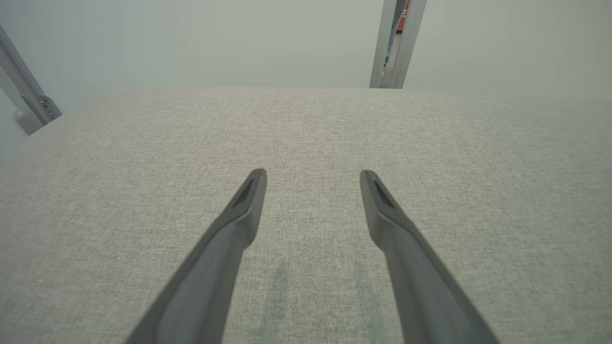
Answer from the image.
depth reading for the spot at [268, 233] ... 6.3 inches
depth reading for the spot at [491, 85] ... 25.9 inches
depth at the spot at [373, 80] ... 25.9 inches
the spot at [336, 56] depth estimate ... 24.0 inches
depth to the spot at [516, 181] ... 7.7 inches
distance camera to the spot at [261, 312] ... 5.0 inches
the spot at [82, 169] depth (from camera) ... 8.3 inches
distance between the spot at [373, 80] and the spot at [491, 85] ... 13.6 inches
